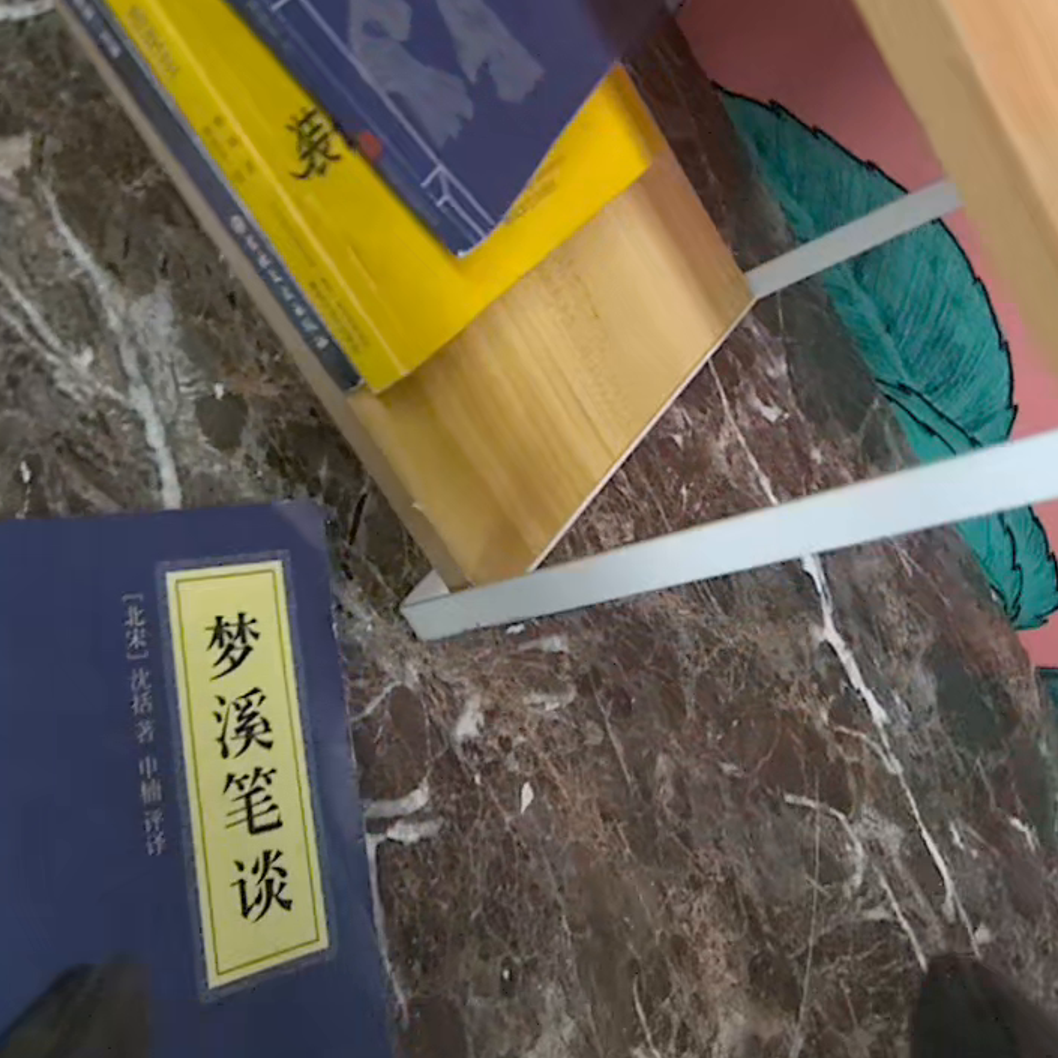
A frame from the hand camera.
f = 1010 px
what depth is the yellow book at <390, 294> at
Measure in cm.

25.9 centimetres

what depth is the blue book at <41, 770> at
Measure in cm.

22.6 centimetres

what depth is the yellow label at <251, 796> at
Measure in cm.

25.2 centimetres

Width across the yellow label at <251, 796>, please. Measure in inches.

1.1 inches

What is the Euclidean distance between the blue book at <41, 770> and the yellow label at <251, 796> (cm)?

5.0 centimetres

